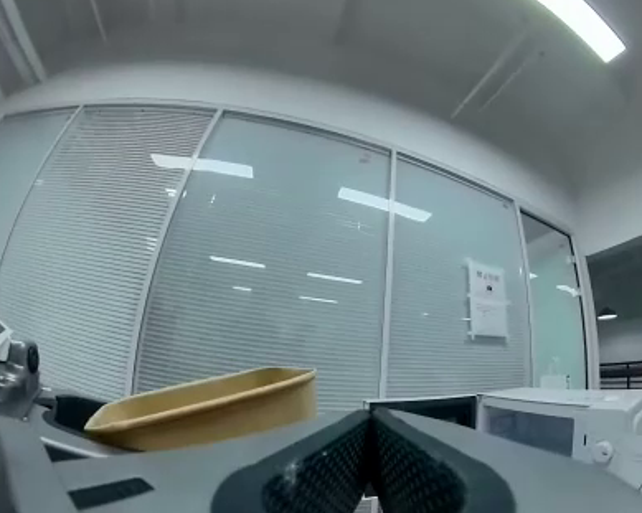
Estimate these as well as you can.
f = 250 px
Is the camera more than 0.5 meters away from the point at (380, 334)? yep
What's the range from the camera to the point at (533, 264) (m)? 1.44 meters
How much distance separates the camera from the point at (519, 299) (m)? 1.27 meters
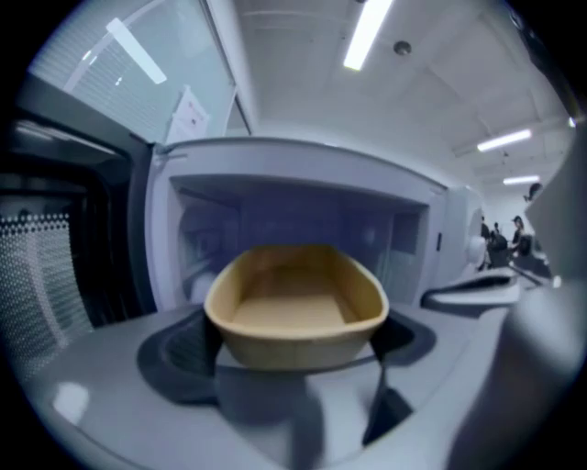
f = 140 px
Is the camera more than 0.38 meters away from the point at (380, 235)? nope
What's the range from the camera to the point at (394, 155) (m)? 2.08 meters
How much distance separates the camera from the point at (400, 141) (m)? 2.06 meters
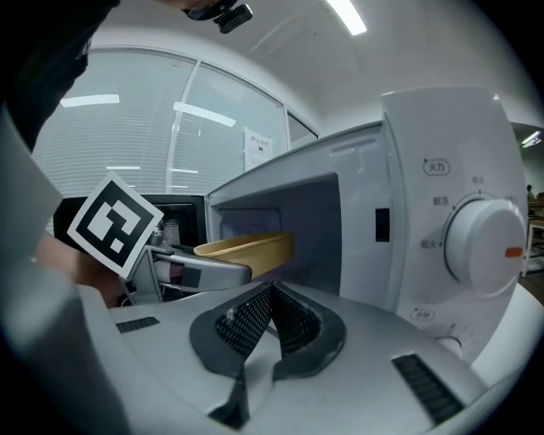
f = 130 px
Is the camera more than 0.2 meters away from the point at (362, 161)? nope
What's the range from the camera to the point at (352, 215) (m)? 0.09 meters
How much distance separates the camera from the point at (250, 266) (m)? 0.16 meters
